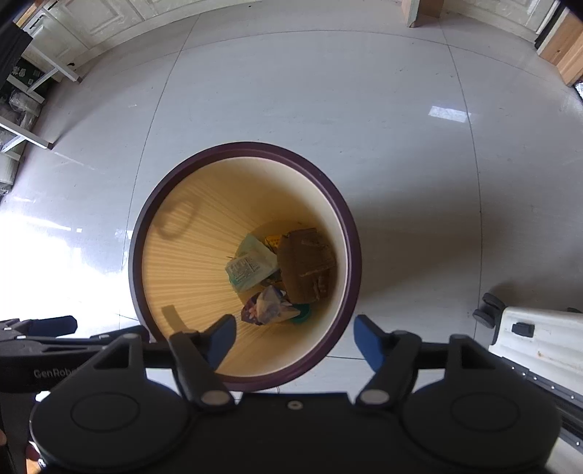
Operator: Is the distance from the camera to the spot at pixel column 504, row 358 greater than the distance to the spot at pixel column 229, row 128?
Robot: No.
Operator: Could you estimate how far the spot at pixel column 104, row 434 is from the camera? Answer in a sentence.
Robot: The camera depth at the spot at pixel column 104, row 434 is 3.5 cm.
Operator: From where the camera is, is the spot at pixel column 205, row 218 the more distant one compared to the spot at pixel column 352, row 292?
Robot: Yes.
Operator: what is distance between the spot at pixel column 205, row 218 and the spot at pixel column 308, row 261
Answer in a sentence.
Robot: The Euclidean distance from the spot at pixel column 205, row 218 to the spot at pixel column 308, row 261 measures 16.6 cm.
